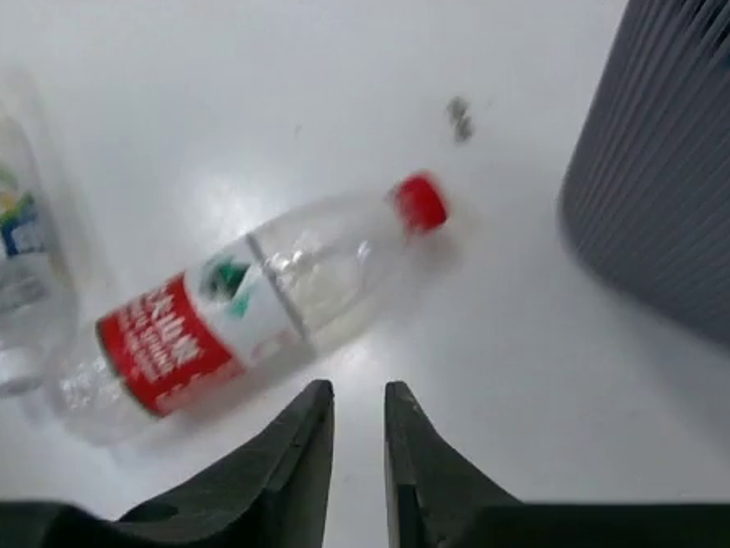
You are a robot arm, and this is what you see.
Measure the straight-line distance from the surface at (120, 256) to the surface at (298, 152).
(A) 8.4cm
(B) 13.0cm
(C) 5.4cm
-> B
Based on this photo, what's the distance between the surface at (180, 69) and the surface at (270, 372)?
(A) 22.3cm
(B) 60.1cm
(C) 98.7cm
(D) 36.6cm
-> A
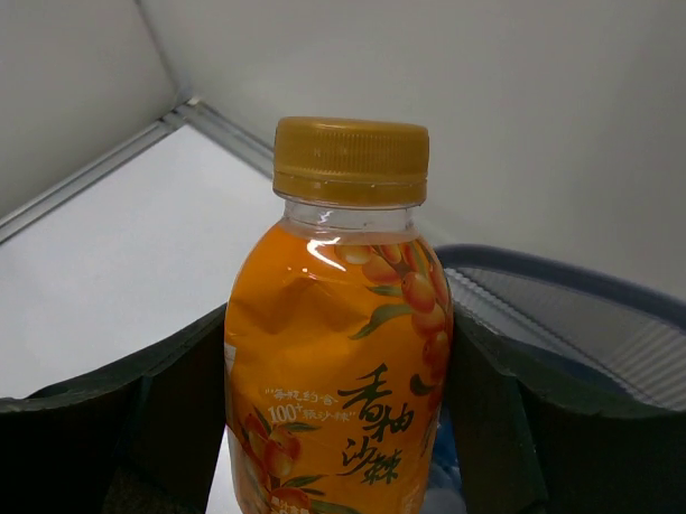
Measure the straight-line distance from the surface at (178, 245) to the surface at (65, 59).
(A) 49.6cm
(B) 33.0cm
-> B
Based on this photo, what's the distance between the surface at (603, 280) and the surface at (29, 271)?
(A) 71.1cm
(B) 142.1cm
-> A
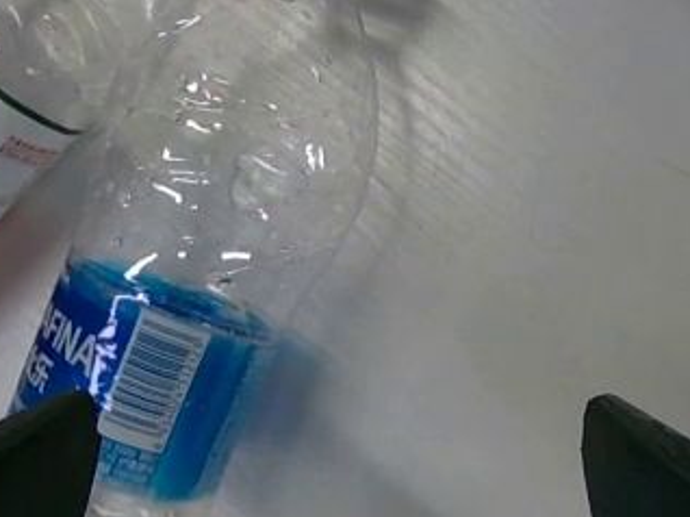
Measure the straight-line distance from the surface at (571, 333) to the surface at (667, 411).
(A) 3.3cm
(B) 1.8cm
-> A
Based on this photo, what's the distance between the surface at (250, 248) and the surface at (298, 494)?
(A) 3.8cm
(B) 8.1cm
(C) 11.8cm
(D) 5.6cm
-> B
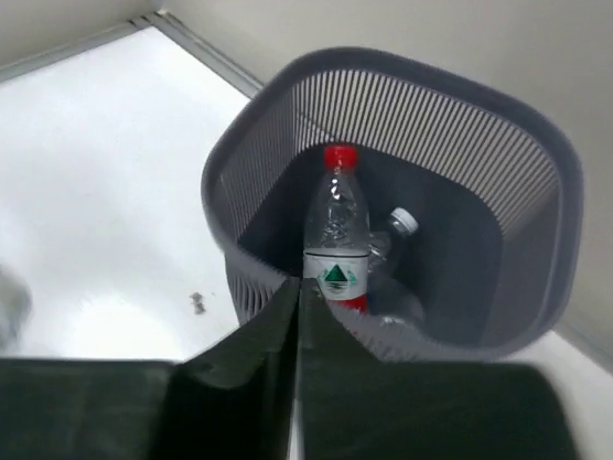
Measure the straight-line distance from the surface at (173, 105) to the surface at (394, 131).
(A) 46.5cm
(B) 77.6cm
(C) 129.4cm
-> A
Based on this photo, what's the distance between the surface at (423, 301) and the surface at (105, 259)?
(A) 14.9cm
(B) 24.7cm
(C) 40.8cm
-> C
